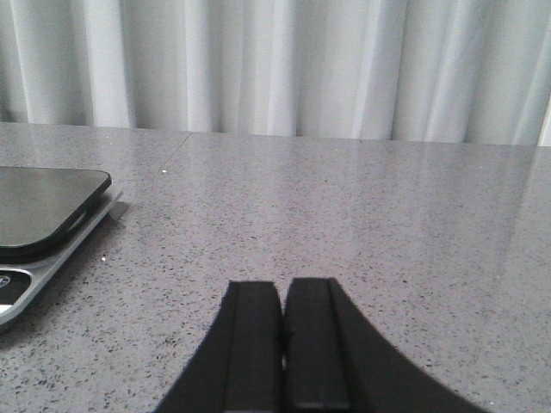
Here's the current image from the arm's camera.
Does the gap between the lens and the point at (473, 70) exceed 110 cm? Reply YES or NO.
NO
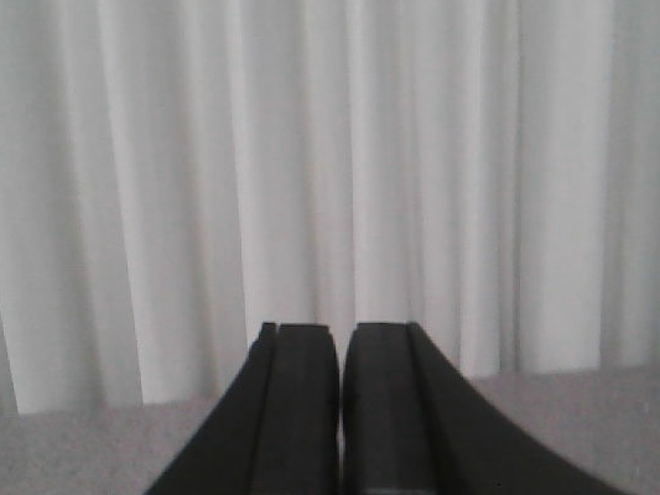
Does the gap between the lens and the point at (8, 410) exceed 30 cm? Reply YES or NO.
YES
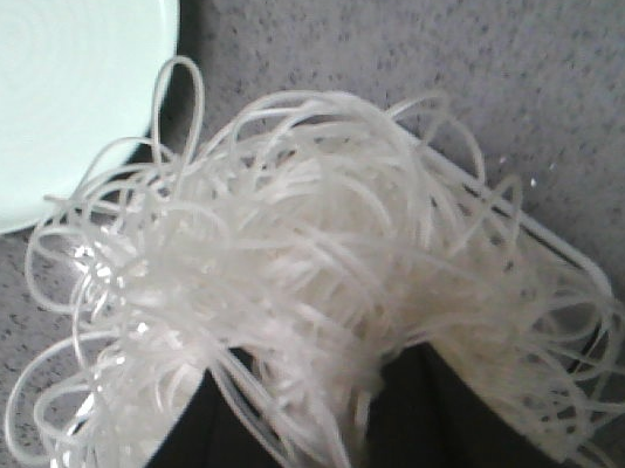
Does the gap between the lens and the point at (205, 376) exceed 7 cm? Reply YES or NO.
YES
